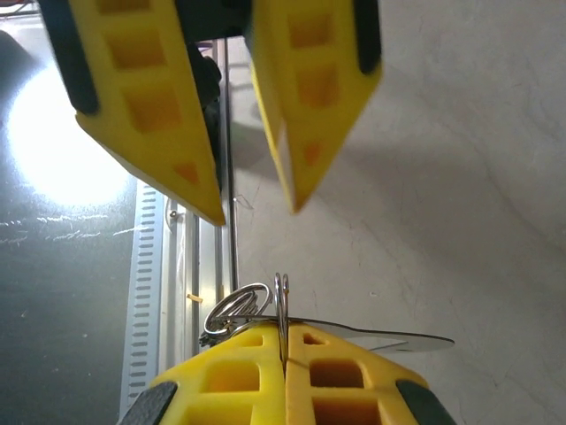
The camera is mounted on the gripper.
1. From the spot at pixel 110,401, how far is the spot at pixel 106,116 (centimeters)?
42.0 centimetres
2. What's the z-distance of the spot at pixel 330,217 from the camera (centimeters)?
46.1 centimetres
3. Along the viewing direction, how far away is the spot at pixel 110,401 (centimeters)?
38.8 centimetres
